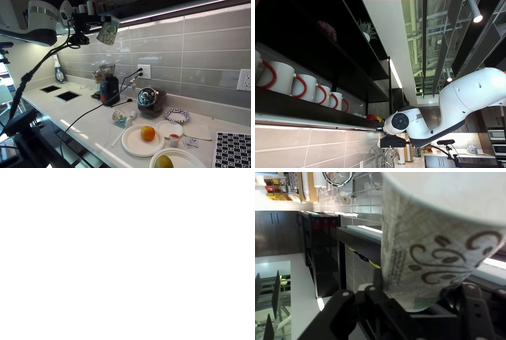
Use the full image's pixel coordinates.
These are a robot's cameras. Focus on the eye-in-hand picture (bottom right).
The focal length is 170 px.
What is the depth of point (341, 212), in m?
1.601
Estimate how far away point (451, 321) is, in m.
0.091
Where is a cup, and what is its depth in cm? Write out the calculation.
Location: (430, 251)
Edges: (381, 242), (505, 242)
Size in pixels = 505 - 381 = 124 px
True size ≈ 6.5 cm
Depth = focal length · true size / size in pixels = 170 · 6.5 / 124 = 8.9 cm
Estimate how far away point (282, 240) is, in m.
3.232
